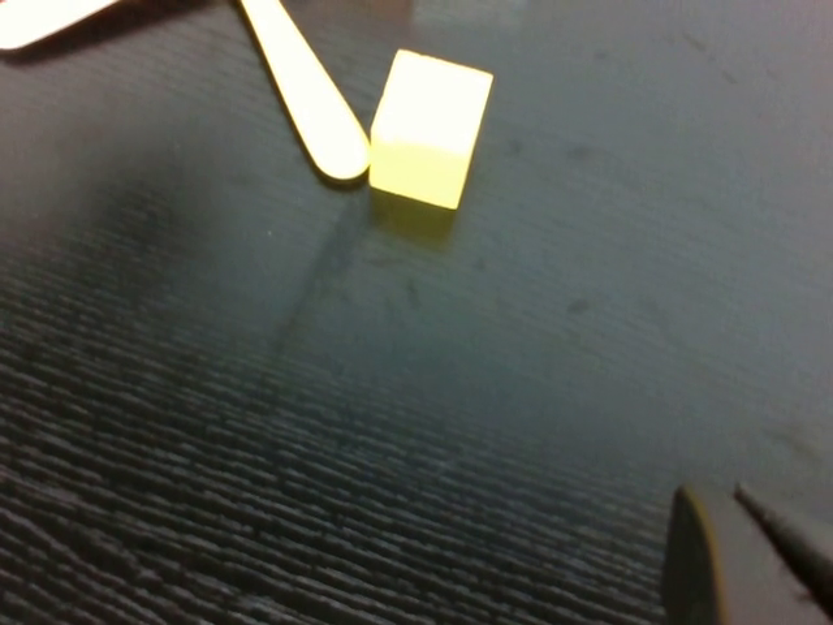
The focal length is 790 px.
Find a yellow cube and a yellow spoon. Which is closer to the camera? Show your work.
Yellow cube: pixel (432, 107), depth: about 27.5 cm
Yellow spoon: pixel (333, 137), depth: about 30.6 cm
Compare the depths: 27.5 < 30.6
Answer: yellow cube
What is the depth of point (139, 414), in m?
0.264
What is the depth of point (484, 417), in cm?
27.3
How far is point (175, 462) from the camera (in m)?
0.259
